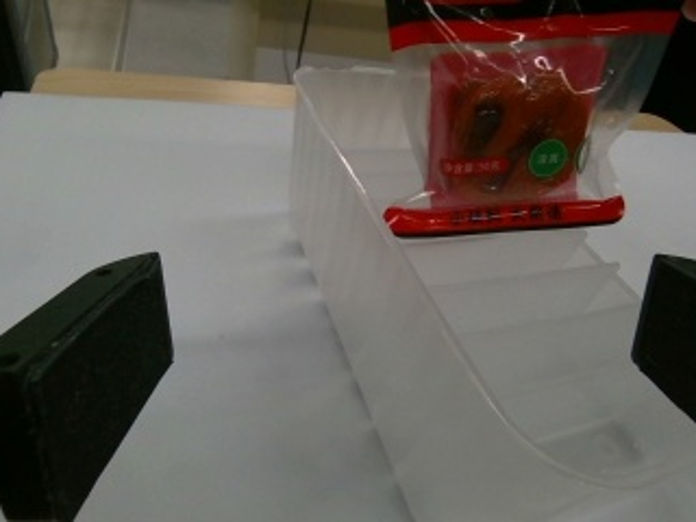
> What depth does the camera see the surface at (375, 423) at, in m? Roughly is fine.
roughly 0.20 meters
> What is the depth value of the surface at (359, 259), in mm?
roughly 181 millimeters
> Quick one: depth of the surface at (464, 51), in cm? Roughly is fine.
roughly 18 centimeters
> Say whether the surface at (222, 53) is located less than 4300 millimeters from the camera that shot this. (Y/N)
Y
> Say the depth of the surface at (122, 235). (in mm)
roughly 257 millimeters
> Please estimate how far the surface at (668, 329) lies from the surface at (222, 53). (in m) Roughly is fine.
roughly 2.46 meters
